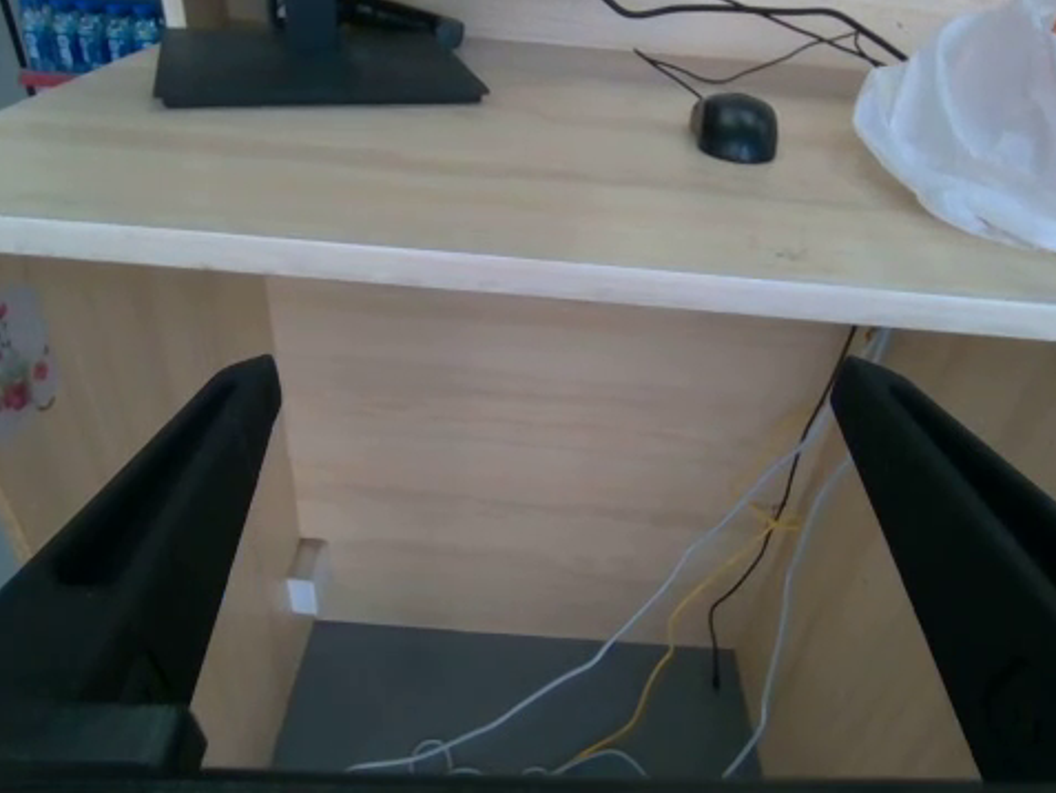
Question: i want the mouse @ (733, 118) where the bag @ (1043, 151) is. how far left/right, up/down and forward/back in camera terms? [mm] Positive means right and up and forward.
Answer: 119, -58, -106

Question: Would you say the mouse is wider than 130 mm?
Answer: no

